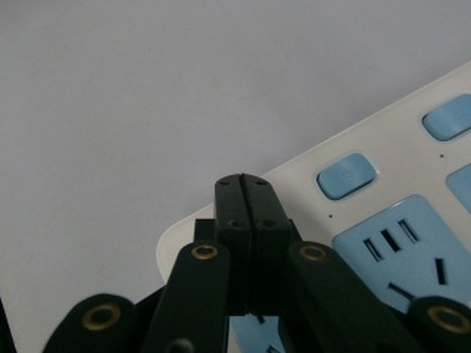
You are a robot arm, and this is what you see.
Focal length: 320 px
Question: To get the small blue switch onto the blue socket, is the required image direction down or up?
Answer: down

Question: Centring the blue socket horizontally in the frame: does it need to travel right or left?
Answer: left

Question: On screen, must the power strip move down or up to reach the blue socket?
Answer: down

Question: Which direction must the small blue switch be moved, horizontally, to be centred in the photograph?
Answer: left

